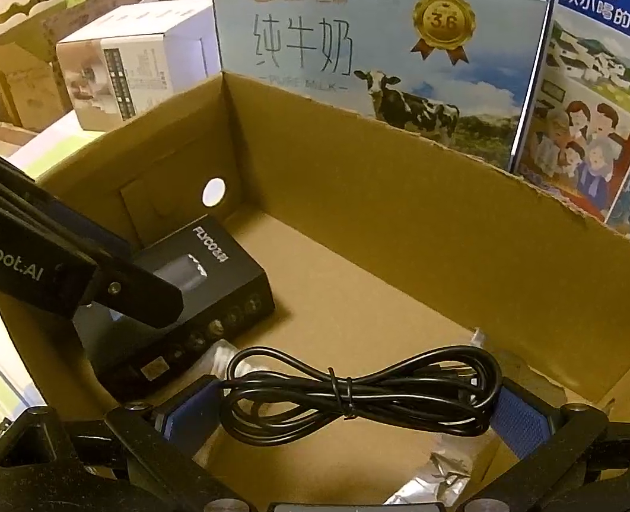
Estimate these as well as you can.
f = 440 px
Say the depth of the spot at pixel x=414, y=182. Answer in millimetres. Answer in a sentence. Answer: The distance between the lens and the spot at pixel x=414, y=182 is 247 mm.
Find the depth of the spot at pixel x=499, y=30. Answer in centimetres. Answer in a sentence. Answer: The spot at pixel x=499, y=30 appears at a camera distance of 26.9 cm.
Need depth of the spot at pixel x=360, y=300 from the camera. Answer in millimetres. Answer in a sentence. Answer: Along the camera's viewing axis, the spot at pixel x=360, y=300 is 316 mm out.
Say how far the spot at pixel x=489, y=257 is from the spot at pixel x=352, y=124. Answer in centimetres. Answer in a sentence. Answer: As the crow flies, the spot at pixel x=489, y=257 to the spot at pixel x=352, y=124 is 11.1 cm.
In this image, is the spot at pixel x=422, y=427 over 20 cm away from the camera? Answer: no
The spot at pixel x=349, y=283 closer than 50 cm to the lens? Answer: yes
